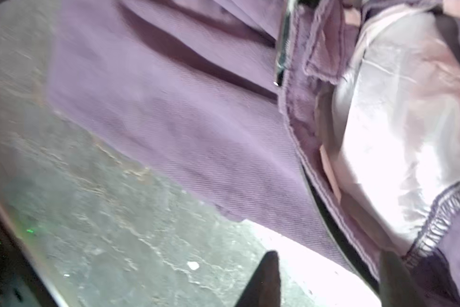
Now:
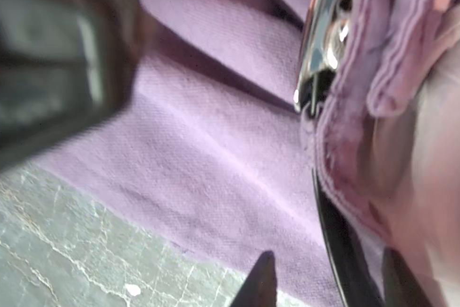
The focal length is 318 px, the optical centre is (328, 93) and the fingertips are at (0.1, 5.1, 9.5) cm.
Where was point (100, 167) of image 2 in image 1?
[172, 156]
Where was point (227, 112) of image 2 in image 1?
[245, 104]
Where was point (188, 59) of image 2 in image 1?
[221, 74]
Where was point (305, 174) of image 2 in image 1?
[289, 136]
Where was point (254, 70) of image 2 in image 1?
[260, 78]
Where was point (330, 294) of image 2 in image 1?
[327, 241]
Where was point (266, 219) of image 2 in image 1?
[278, 185]
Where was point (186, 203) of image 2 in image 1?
[224, 176]
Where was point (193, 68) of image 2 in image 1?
[223, 79]
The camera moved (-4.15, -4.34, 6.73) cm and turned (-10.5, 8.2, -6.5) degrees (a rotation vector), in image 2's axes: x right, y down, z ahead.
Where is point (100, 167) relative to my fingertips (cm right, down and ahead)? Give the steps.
Match in image 1: (172, 156)
Lens distortion: small
Corrected for the turn = (172, 156) rotated by (10.5, -8.2, 6.5) degrees = (110, 78)
Disparity in y = 78 - 167 = -89 px
Pixels from centre = 78 - 93 = -15 px
Depth = (focal length * move down - pixels from centre * move ahead) / disparity = (318 * (-4.34) - (-15) * 6.73) / (-89) = (-1380.12 - (-100.95)) / (-89) = -1279.17 / (-89) = 14.4 cm
Right of the camera ~ -10.3 cm
Down from the camera ~ 3.2 cm
Offset = (right, down, depth) - fingertips = (-10.3, 3.2, 14.4) - (0.1, 5.1, 9.5) = (-10.4, -1.9, 4.9) cm
Between the fingers? no
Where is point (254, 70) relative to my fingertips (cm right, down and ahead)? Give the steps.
Match in image 1: (260, 78)
Lens distortion: small
Corrected for the turn = (260, 78) rotated by (10.5, -8.2, 6.5) degrees = (214, 6)
Disparity in y = 6 - 70 = -64 px
Pixels from centre = 6 - 93 = -87 px
Depth = (focal length * move down - pixels from centre * move ahead) / disparity = (318 * (-4.34) - (-87) * 6.73) / (-64) = (-1380.12 - (-585.51)) / (-64) = -794.61 / (-64) = 12.4 cm
Right of the camera = (x - centre x) * depth / focal length = (254 - 328) * 12.4 / 318 = -2.9 cm
Down from the camera = (y - centre y) * depth / focal length = (70 - 93) * 12.4 / 318 = -0.9 cm
Offset = (right, down, depth) - fingertips = (-2.9, -0.9, 12.4) - (0.1, 5.1, 9.5) = (-3.0, -6.0, 2.9) cm
Between the fingers? no
